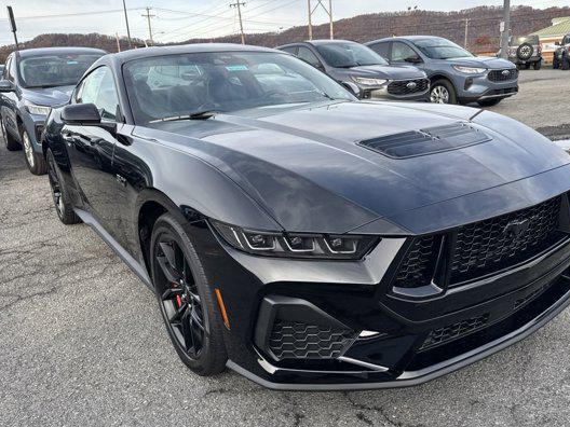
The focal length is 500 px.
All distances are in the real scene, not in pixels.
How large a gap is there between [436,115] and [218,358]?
166 centimetres

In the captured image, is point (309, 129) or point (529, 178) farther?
point (309, 129)

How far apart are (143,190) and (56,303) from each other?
4.22ft

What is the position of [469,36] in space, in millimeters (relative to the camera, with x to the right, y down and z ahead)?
(29319, -28286, 79136)

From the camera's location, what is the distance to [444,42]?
11.1m

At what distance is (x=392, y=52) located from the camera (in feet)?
36.7

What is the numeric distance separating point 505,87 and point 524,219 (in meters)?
9.29

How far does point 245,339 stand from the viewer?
1.88m

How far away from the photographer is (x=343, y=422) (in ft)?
6.58

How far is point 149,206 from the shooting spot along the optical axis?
2.47 meters

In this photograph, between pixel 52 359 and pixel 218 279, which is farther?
pixel 52 359

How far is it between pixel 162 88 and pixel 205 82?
27 cm

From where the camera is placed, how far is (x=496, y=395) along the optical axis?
2.08 m

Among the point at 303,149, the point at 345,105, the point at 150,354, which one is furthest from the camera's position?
the point at 345,105

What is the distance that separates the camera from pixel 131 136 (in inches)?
109

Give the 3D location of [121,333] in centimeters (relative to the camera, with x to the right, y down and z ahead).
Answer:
(-90, 66, 279)

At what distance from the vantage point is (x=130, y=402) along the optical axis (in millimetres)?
2213

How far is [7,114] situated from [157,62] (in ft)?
18.6

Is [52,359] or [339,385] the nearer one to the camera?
[339,385]

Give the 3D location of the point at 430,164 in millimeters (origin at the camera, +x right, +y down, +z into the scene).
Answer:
(572, -194, 1965)

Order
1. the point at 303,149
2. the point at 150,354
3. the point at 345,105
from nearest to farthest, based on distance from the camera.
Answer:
the point at 303,149 → the point at 150,354 → the point at 345,105

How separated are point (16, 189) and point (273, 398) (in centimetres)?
543

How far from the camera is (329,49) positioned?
384 inches
